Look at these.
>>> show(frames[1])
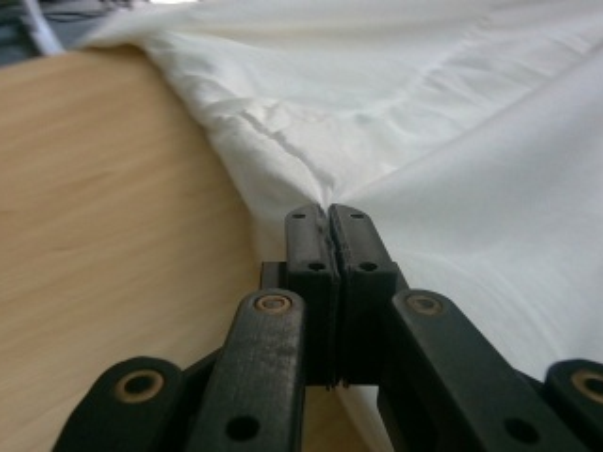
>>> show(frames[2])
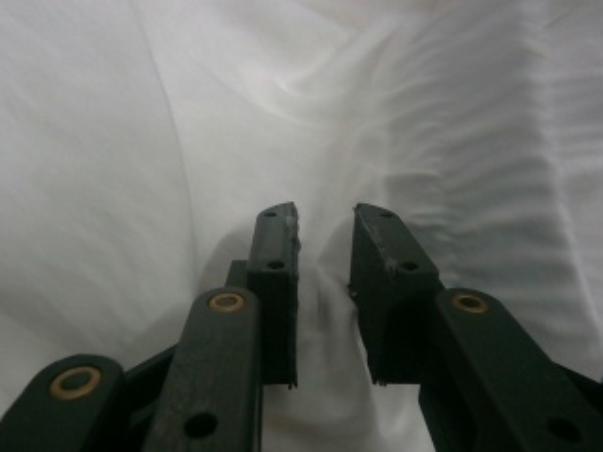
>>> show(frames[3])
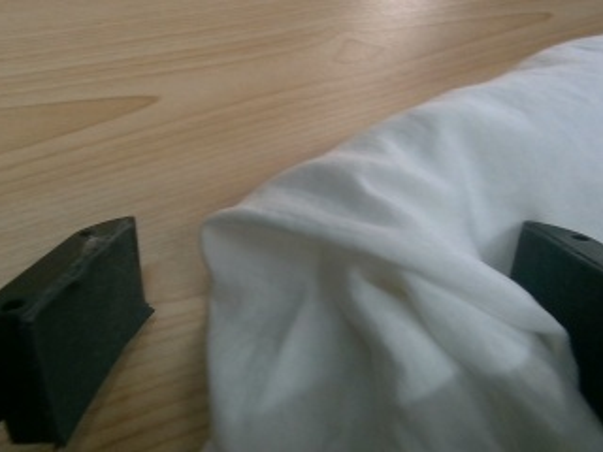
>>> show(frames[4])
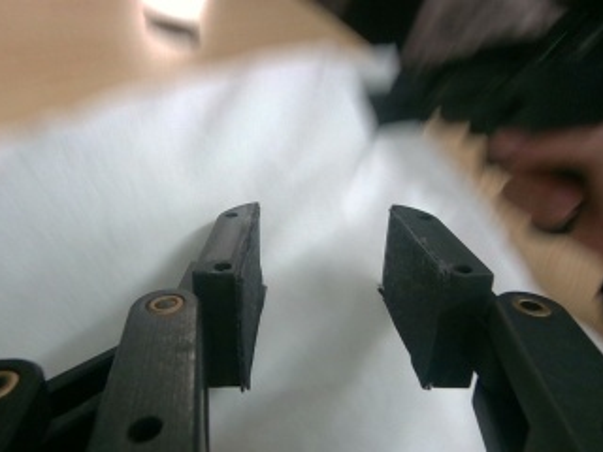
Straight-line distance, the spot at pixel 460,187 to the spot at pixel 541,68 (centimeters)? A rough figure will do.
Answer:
20 cm
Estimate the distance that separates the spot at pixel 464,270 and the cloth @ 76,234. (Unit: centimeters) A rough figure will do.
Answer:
17 cm
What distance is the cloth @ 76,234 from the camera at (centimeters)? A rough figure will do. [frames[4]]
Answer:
19 cm
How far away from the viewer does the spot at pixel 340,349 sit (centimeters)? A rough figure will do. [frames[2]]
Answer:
12 cm
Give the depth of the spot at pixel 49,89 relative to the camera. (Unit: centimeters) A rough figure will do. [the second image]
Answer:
14 cm
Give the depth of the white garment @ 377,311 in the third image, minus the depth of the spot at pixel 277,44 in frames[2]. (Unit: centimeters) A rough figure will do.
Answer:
-10 cm
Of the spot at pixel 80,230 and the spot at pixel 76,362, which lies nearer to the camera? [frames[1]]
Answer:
the spot at pixel 76,362
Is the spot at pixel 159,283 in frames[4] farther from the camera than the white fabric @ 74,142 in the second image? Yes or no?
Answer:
yes
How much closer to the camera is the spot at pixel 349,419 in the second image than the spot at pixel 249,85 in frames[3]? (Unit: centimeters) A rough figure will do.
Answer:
3 cm
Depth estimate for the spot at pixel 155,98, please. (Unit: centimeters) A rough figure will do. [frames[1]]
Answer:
37 cm
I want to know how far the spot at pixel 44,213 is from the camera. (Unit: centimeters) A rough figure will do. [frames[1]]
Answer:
28 cm
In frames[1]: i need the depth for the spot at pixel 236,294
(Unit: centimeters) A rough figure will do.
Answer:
26 cm
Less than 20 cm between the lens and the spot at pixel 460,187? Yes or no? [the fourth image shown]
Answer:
no
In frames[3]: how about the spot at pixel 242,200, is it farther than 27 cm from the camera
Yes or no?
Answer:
no
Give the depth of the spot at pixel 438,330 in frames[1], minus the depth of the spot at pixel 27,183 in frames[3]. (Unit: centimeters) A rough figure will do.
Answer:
-4 cm
